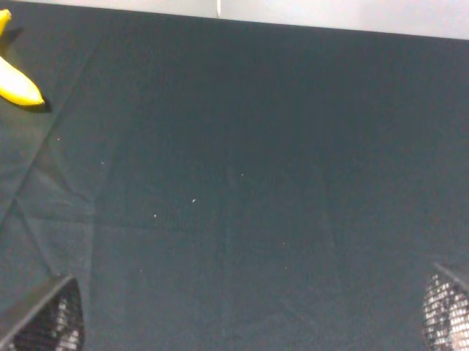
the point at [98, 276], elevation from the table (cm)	0.0
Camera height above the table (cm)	36.1
